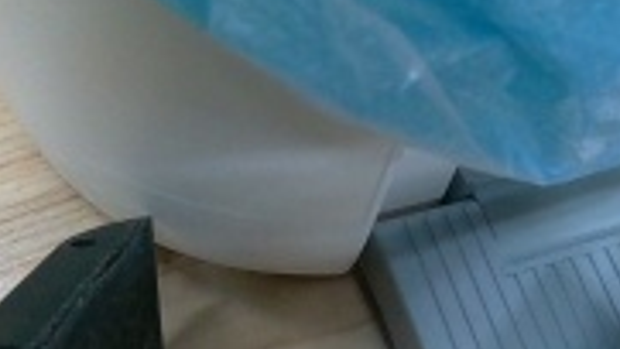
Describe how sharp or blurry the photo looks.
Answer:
The photo is soft and somewhat blurry, with little fine detail.
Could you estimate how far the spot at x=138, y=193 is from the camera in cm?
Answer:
Around 9.0 cm.
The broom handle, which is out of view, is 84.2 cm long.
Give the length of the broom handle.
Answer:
84.2 cm
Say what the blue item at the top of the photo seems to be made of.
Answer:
It seems to be made of thin, translucent plastic film.
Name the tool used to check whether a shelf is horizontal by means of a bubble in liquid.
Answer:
A spirit level
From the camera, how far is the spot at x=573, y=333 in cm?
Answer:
9.1 cm from the camera.
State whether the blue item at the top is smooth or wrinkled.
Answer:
Wrinkled
